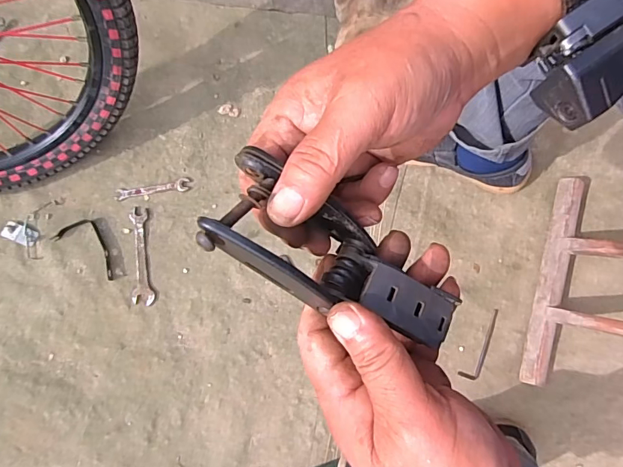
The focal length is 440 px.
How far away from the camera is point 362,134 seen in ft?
0.588

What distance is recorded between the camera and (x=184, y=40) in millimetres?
746

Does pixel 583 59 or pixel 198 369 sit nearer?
pixel 583 59

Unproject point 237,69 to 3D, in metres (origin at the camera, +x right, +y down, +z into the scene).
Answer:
(-0.124, -0.276, 0.734)

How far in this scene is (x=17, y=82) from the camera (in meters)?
0.706

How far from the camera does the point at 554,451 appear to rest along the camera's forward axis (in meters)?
0.640

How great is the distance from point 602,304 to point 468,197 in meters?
0.260

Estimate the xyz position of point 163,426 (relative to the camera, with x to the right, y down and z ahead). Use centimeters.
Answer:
(-21.1, 27.5, 62.0)

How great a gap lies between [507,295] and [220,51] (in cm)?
61.6

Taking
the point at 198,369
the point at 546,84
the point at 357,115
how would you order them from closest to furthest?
1. the point at 357,115
2. the point at 546,84
3. the point at 198,369

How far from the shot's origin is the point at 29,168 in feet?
2.116

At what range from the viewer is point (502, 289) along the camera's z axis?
67.9 cm

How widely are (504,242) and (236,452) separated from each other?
515 mm

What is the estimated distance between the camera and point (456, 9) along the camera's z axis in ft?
0.644

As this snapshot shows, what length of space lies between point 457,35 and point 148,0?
0.728 metres

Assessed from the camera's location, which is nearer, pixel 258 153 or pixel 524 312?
pixel 258 153

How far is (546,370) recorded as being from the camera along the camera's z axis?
63.1cm

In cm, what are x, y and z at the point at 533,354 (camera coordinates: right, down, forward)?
(32.8, 17.8, 64.4)

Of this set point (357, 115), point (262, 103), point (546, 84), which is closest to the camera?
point (357, 115)

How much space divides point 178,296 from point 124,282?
0.085 meters

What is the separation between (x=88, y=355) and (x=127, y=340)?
5.9cm

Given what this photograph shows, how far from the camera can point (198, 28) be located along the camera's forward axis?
2.458ft
